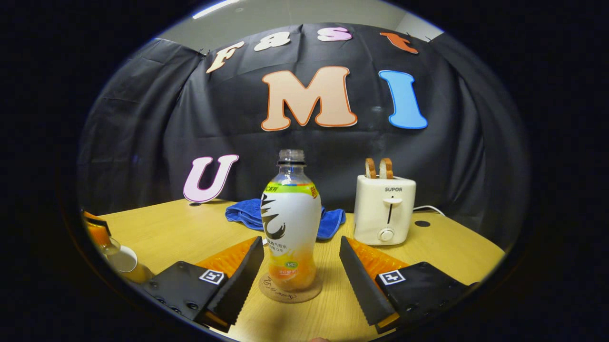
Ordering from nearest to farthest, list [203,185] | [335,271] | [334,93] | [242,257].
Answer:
[242,257] < [335,271] < [334,93] < [203,185]

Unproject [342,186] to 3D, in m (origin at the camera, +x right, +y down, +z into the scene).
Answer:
(0.148, 0.053, 0.598)

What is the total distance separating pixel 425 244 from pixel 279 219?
396 mm

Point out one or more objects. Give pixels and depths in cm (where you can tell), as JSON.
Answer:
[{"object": "water bottle", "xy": [290, 227]}, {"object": "folded blue towel", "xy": [248, 213], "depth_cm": 45.2}, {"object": "white teacup", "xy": [125, 261]}, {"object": "round coaster", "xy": [290, 290]}, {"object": "cream toaster", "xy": [385, 208], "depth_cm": 30.3}, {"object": "black cloth wall", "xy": [143, 133]}]

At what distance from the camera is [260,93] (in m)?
0.603

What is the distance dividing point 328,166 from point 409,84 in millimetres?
584

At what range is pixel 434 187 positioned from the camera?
0.485 m

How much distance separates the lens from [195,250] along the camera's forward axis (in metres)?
0.244

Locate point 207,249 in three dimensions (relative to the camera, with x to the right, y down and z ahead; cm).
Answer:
(-22.9, 19.9, 26.2)

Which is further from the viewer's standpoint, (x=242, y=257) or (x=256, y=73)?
(x=256, y=73)

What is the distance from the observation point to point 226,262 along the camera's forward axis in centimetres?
8.5

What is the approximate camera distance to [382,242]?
0.993 ft

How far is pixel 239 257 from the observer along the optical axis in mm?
96

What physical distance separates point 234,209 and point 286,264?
392mm

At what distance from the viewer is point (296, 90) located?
542 millimetres

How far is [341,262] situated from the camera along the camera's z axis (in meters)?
0.261

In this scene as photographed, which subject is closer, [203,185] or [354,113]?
[354,113]

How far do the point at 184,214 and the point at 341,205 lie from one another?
64.1 cm
